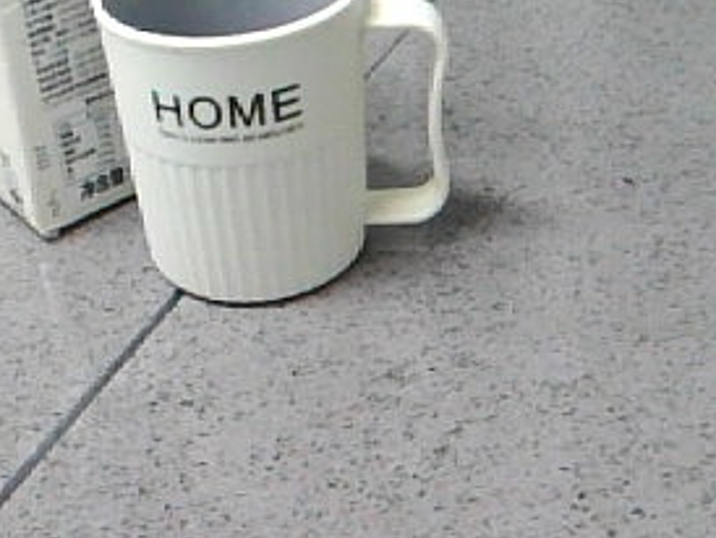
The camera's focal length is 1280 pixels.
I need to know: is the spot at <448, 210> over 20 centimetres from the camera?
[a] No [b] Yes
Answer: [b] Yes
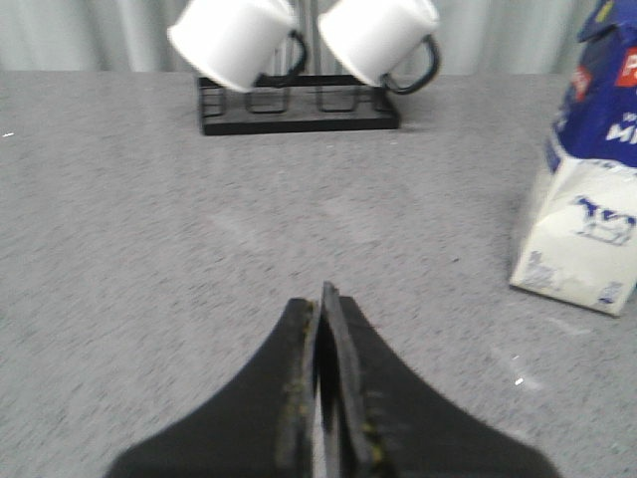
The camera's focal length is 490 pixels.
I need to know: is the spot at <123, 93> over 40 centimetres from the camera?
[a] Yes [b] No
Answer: [a] Yes
